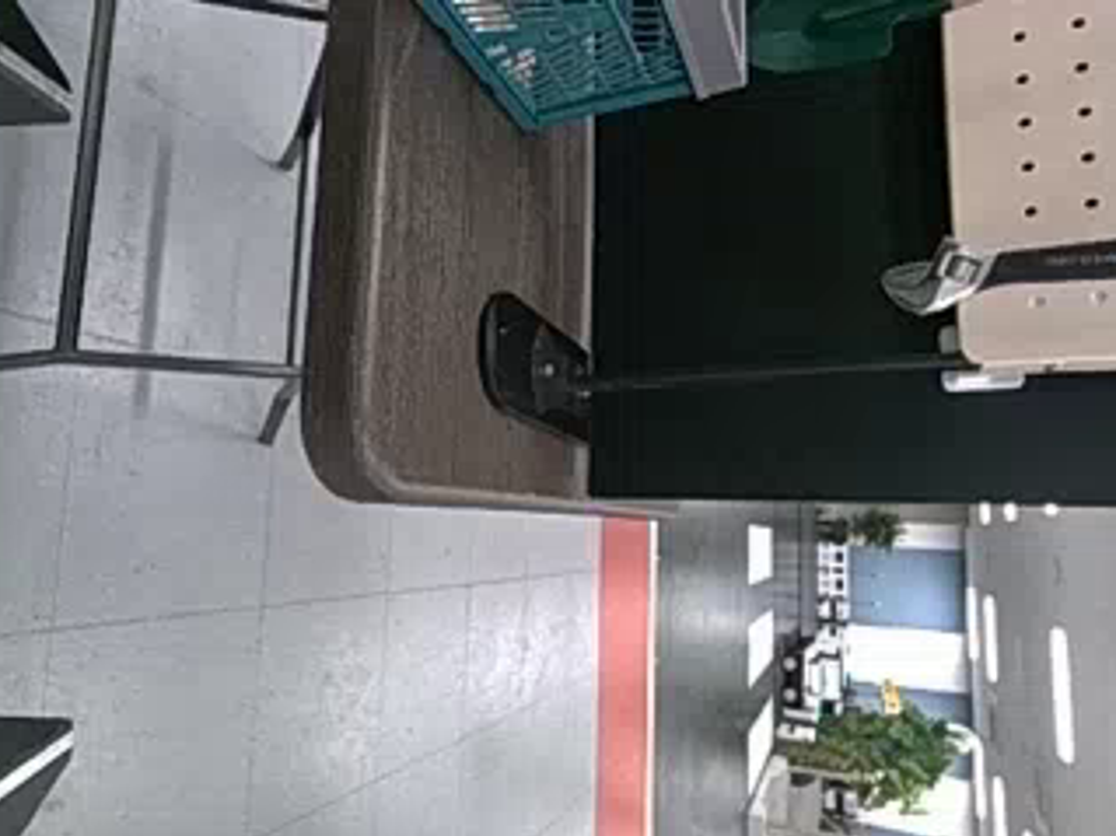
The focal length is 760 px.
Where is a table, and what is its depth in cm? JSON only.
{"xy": [449, 264], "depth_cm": 42.0}
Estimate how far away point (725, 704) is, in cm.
370.8
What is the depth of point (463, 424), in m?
0.429
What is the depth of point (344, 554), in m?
1.449
